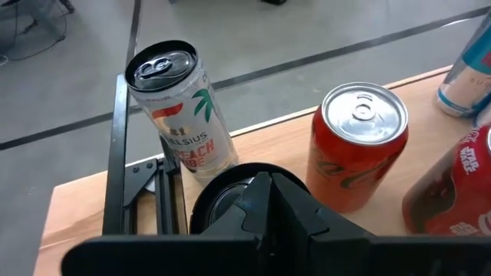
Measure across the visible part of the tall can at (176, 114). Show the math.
Physical size ≈ 5.1 cm
Opposite edges: (157, 128), (213, 90)
Apparent size = √((213 - 157)² + (128 - 90)²) = 68 px
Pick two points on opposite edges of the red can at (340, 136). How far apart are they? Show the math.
Physical size ≈ 6.2 cm
Opposite edges: (313, 118), (388, 169)
Apparent size = √((388 - 313)² + (169 - 118)²) = 91 px
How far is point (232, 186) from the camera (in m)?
0.120
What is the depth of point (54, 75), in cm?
209.0
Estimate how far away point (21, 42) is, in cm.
247.3
